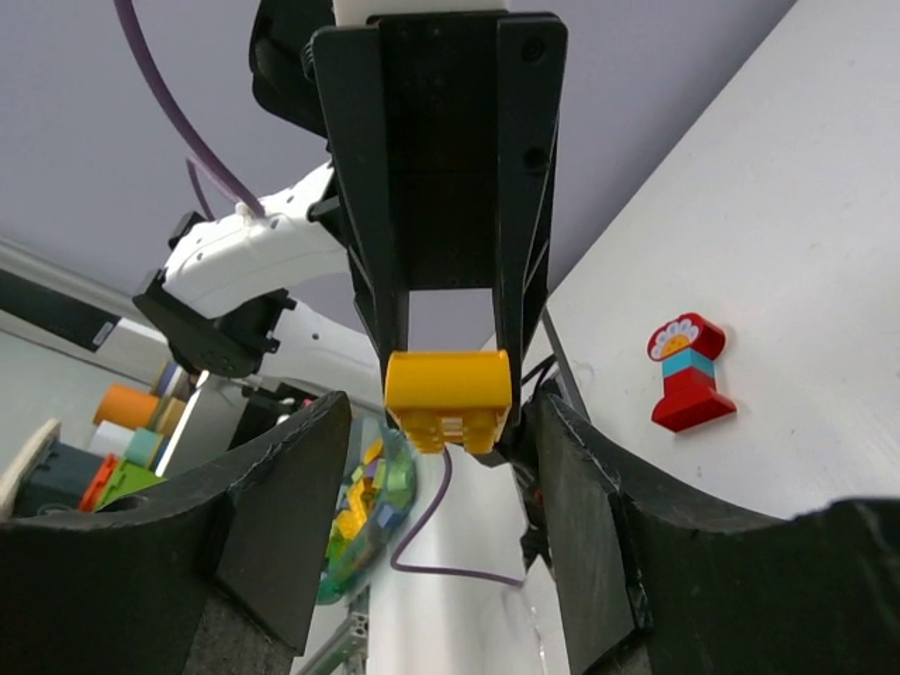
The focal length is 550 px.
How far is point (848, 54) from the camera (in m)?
0.512
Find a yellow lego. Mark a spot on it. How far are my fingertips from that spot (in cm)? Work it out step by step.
Where the fingertips would meet: pixel (441, 403), depth ≈ 14.9 cm
Yellow lego: pixel (447, 400), depth ≈ 14.1 cm
Forward = object depth − fingertip depth = 14.1 − 14.9 = -0.8 cm
Right of the fingertips ≈ 0.2 cm
Down from the fingertips ≈ -0.2 cm
Distance = √(forward² + right² + down²) = √((-0.8)² + 0.2² + (-0.2)²) = 0.8 cm
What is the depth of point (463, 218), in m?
0.212
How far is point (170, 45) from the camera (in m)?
0.618
